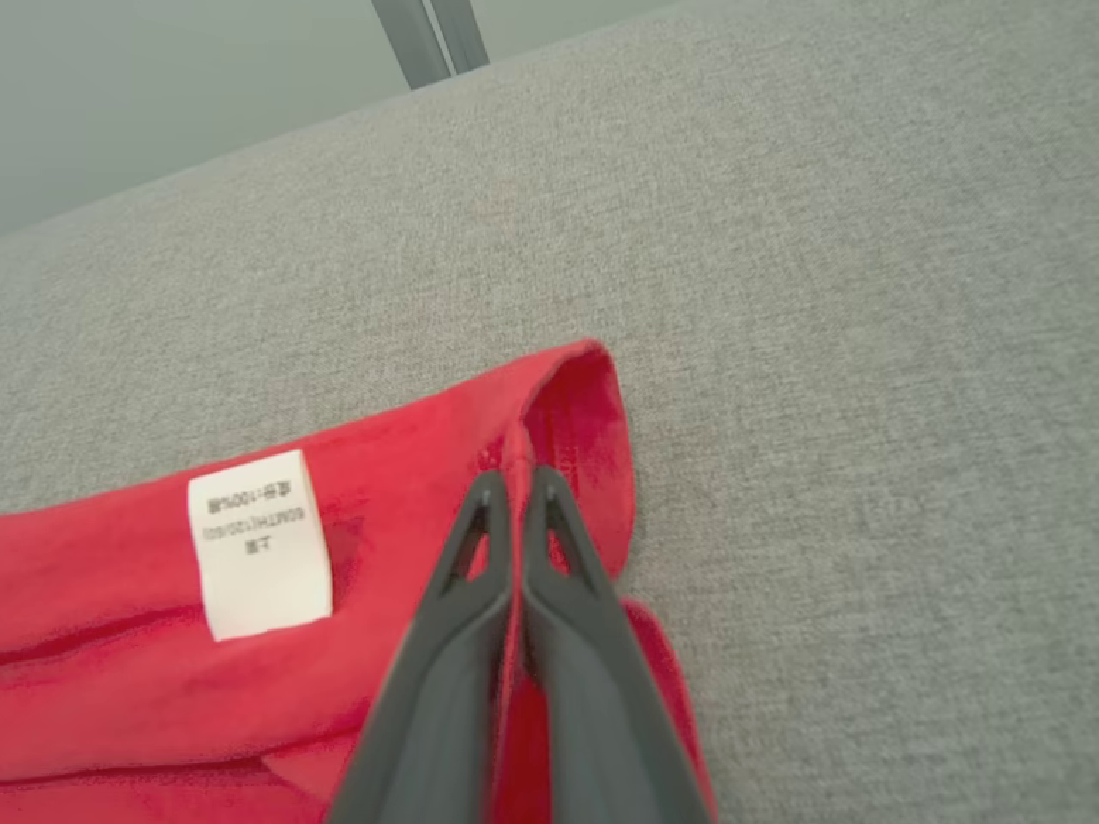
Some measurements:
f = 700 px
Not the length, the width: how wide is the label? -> 24 millimeters.
